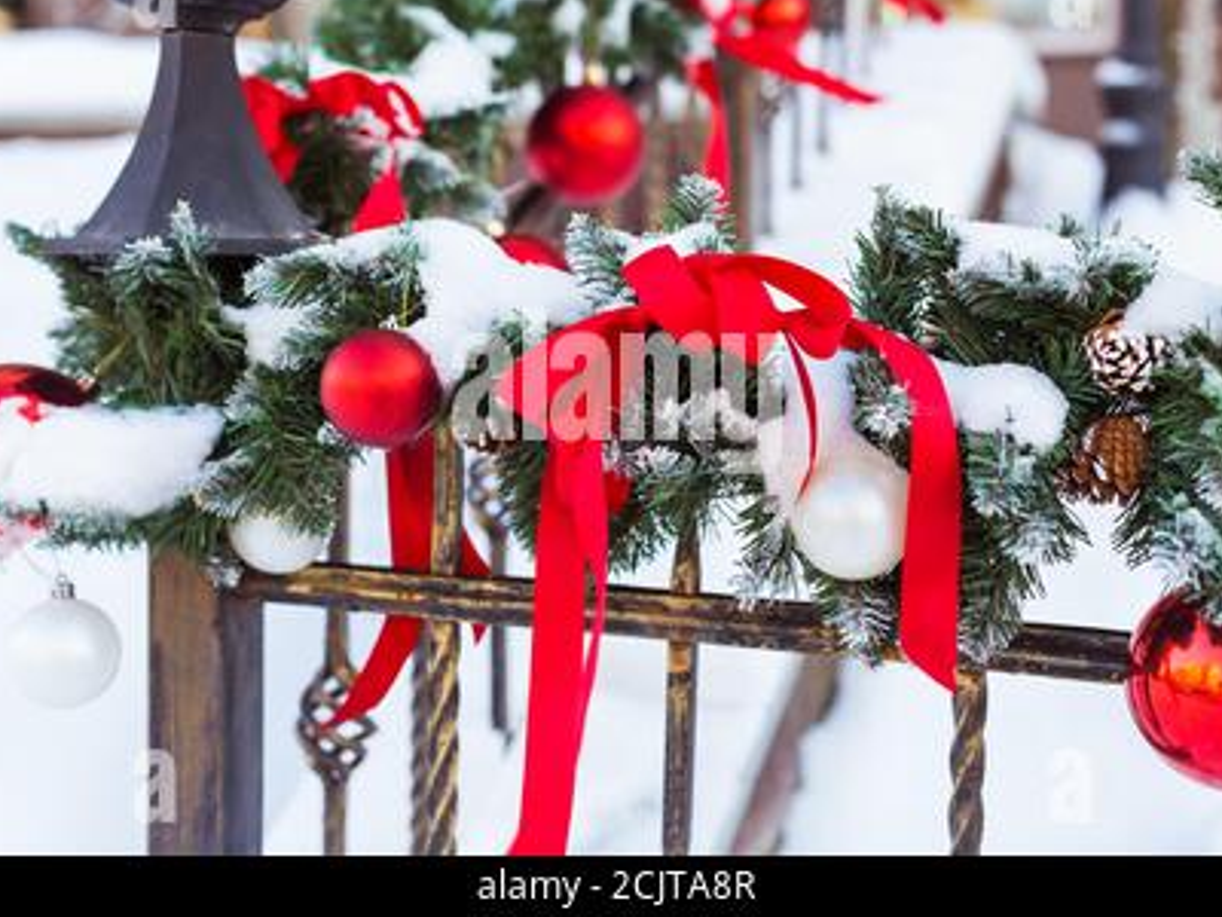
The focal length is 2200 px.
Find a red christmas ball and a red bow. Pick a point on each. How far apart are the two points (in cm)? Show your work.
Red christmas ball: pixel (380, 389), depth ≈ 141.9 cm
Red bow: pixel (585, 511), depth ≈ 138.1 cm
Difference across the image ≈ 15.3 cm
Depth difference = 141.9 - 138.1 = 3.8 cm
Straight-line distance = √(difference across the image² + depth difference²) = √(15.3² + 3.8²) = 15.8 cm
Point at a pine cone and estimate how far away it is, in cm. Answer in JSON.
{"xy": [1122, 356], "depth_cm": 135.2}
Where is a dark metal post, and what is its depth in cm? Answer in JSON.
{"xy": [438, 677], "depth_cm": 162.1}
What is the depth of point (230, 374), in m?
1.585
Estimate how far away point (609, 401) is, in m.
1.418
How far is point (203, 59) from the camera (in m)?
1.658
